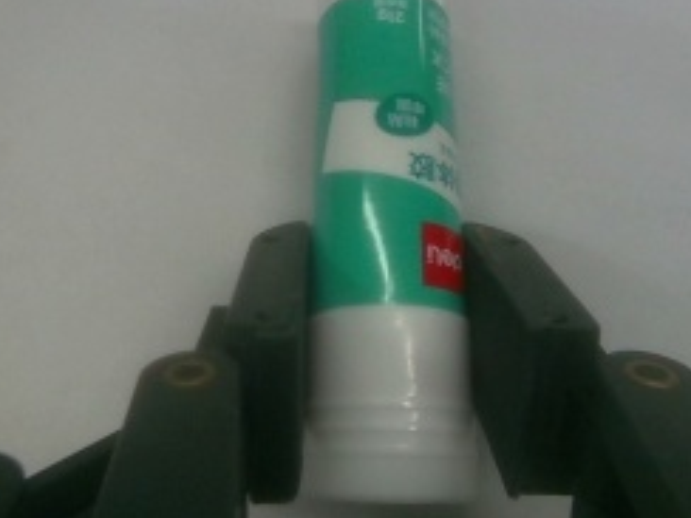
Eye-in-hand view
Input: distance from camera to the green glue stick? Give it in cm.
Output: The z-distance from the camera to the green glue stick is 8.0 cm.
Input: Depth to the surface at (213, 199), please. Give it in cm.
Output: In this image, the depth of the surface at (213, 199) is roughly 11.9 cm.
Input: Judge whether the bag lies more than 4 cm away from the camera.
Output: I can't see the bag here.
